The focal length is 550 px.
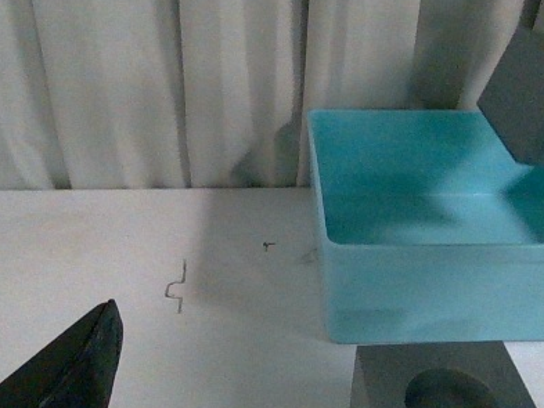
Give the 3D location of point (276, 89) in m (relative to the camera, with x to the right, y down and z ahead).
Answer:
(0.005, -0.117, 0.562)

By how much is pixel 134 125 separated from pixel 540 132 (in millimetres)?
391

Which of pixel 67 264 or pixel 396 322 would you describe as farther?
pixel 67 264

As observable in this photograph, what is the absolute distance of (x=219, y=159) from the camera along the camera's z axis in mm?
612

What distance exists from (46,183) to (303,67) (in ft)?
1.057

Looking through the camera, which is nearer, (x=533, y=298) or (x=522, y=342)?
(x=533, y=298)

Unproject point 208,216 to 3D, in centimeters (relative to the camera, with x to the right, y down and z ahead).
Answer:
(-6.7, 1.3, 58.7)

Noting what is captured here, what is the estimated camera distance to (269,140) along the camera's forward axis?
1.967 feet

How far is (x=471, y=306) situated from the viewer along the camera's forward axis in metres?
0.407

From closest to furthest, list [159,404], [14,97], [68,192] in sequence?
[159,404]
[14,97]
[68,192]

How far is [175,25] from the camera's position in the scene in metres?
0.529

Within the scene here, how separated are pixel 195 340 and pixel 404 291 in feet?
0.554

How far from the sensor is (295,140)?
1.968 ft

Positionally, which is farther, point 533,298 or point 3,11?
point 3,11

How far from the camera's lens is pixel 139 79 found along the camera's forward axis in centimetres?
55.5

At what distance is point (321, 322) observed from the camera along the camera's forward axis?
1.502ft

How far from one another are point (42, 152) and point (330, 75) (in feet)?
1.075

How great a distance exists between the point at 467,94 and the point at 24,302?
472 mm

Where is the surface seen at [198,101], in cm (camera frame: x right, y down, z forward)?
(-7.5, -10.5, 56.4)

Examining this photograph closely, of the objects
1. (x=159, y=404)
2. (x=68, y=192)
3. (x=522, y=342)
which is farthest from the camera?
(x=68, y=192)

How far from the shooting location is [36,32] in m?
0.539

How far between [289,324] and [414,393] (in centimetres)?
16.2

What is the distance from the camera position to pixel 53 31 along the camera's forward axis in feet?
1.712
